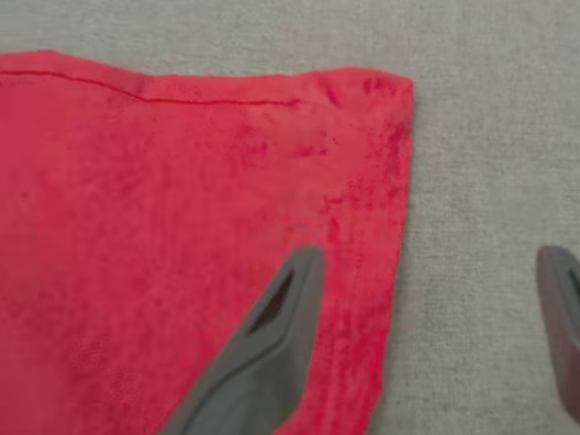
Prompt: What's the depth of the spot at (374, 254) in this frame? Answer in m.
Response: 0.179 meters

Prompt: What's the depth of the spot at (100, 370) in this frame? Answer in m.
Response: 0.179 meters

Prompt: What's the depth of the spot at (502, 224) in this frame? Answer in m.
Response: 0.178 meters

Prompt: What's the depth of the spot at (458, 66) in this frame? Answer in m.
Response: 0.219 meters

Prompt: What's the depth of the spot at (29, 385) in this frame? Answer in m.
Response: 0.182 meters

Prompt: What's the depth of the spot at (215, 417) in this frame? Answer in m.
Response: 0.071 meters

